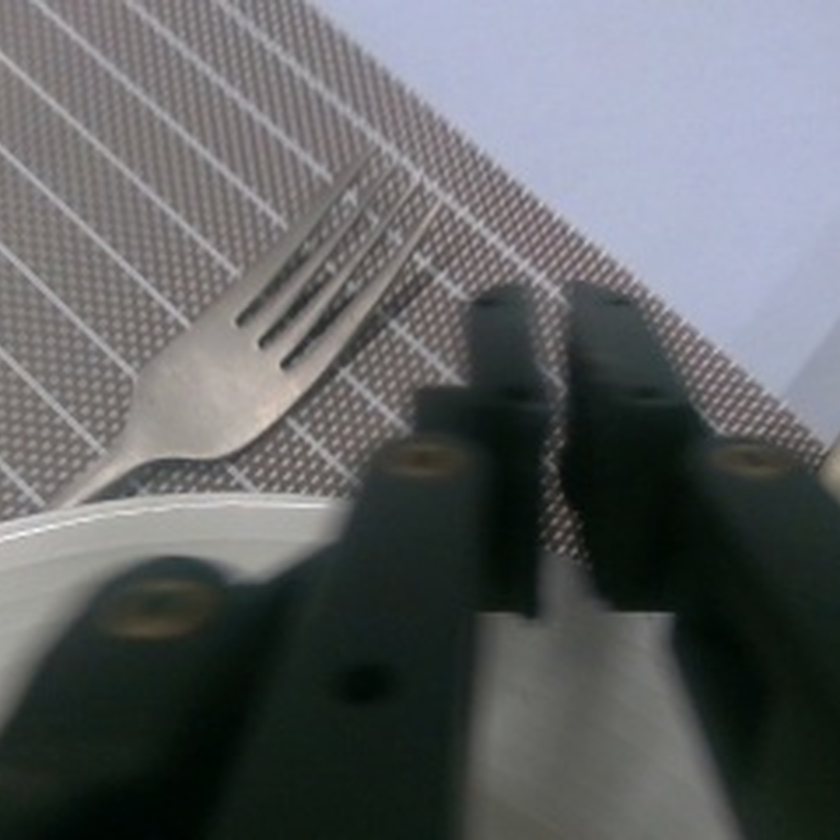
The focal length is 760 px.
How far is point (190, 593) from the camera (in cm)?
6.4
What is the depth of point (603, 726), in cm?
9.3
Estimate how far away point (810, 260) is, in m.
0.15
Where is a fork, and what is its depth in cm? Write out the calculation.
Position in the image: (243, 362)
Opposite edges: (130, 475), (415, 190)
Apparent size = sqrt((415 - 130)^2 + (475 - 190)^2) = 403 px
Actual size ≈ 7.1 cm
Distance from the camera = focal length * actual size / apparent size = 760 * 7.1 / 403 = 13.4 cm
